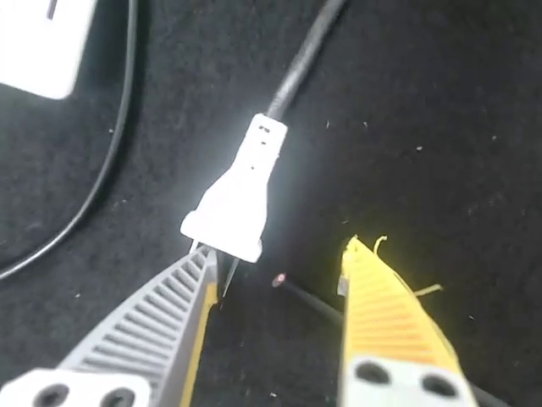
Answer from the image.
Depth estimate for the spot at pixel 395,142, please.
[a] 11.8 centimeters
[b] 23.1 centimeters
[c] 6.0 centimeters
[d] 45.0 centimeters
[a] 11.8 centimeters
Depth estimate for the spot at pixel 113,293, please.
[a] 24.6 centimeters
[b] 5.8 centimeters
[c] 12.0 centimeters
[c] 12.0 centimeters
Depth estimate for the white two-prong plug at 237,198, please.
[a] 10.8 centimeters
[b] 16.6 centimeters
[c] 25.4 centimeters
[a] 10.8 centimeters
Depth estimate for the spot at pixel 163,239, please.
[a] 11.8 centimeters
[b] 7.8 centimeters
[a] 11.8 centimeters
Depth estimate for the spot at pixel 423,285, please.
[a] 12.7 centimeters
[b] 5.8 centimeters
[a] 12.7 centimeters
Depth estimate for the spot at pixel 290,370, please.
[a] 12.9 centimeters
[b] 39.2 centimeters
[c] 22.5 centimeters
[a] 12.9 centimeters
